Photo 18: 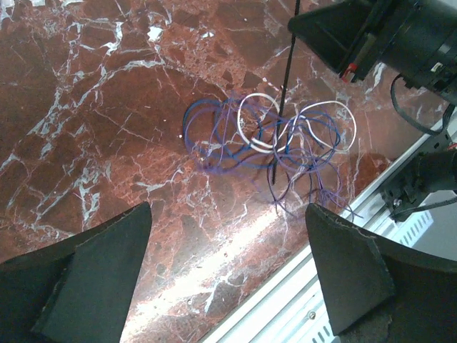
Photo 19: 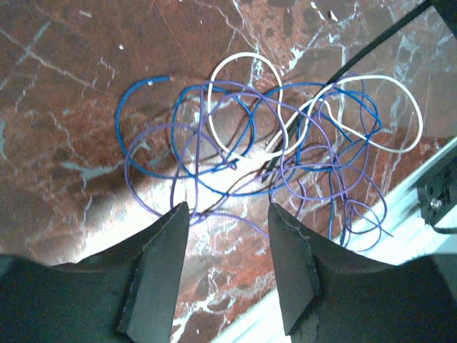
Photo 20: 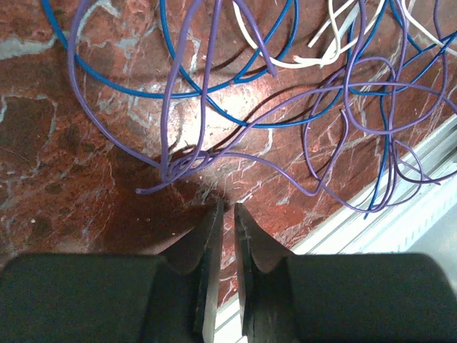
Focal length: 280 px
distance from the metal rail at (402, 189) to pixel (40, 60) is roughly 27.4 cm
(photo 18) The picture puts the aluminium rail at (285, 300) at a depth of 35.6 cm.
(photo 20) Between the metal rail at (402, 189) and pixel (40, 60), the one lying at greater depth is the metal rail at (402, 189).
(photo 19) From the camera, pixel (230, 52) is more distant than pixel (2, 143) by 4.7 cm.
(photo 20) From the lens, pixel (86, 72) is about 9.7 cm away.
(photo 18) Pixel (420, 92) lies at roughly 49.1 cm from the camera.
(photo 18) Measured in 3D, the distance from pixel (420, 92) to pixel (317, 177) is 28.1 cm.
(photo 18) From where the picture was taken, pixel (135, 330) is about 28.8 cm away.
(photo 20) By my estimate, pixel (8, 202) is 10.0 cm from the camera.
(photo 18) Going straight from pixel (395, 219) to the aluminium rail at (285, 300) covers 22.1 cm.
